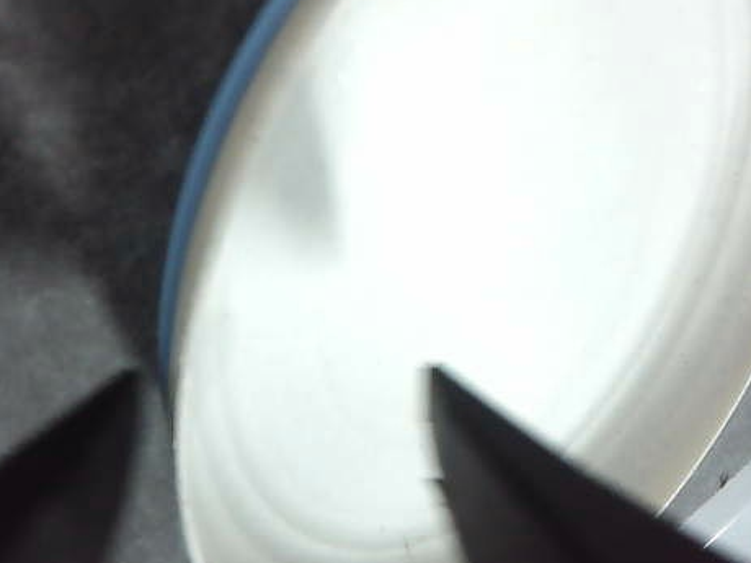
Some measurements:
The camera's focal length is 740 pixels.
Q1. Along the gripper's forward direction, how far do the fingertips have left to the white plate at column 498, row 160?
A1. 5.4 centimeters

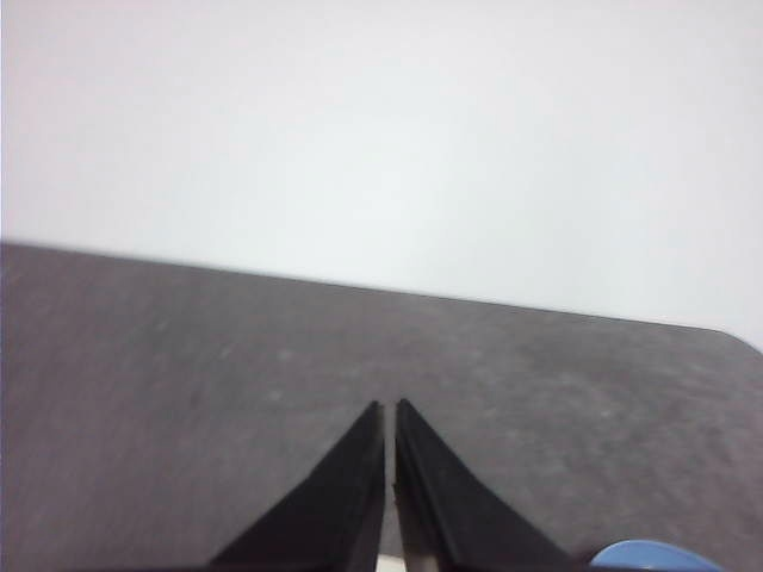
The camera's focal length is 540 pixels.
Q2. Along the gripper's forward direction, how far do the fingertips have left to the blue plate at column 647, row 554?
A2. 24.0 centimeters

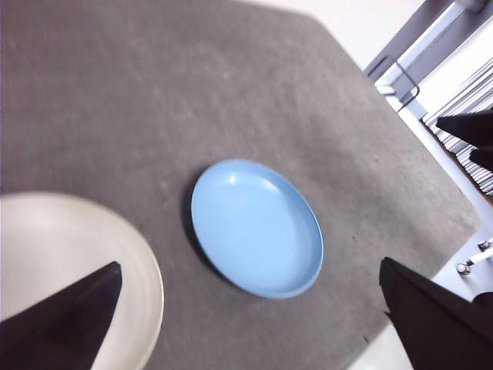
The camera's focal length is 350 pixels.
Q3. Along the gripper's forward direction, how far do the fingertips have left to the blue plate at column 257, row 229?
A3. 31.6 centimeters

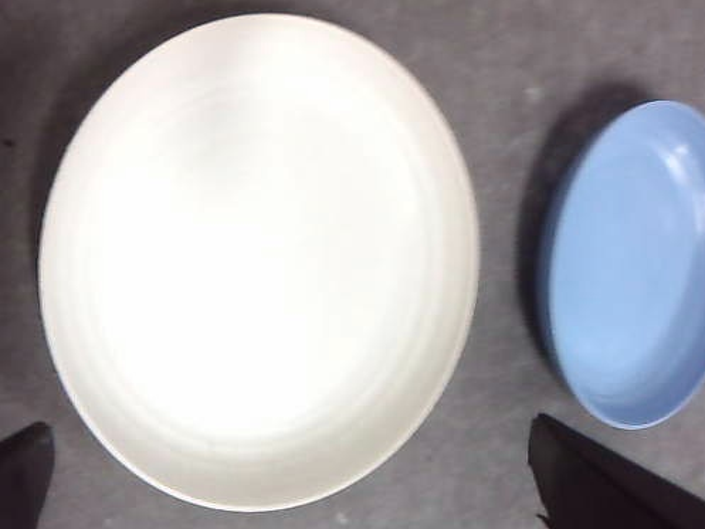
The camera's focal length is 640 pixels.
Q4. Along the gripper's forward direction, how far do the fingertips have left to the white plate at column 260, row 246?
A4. 16.7 centimeters

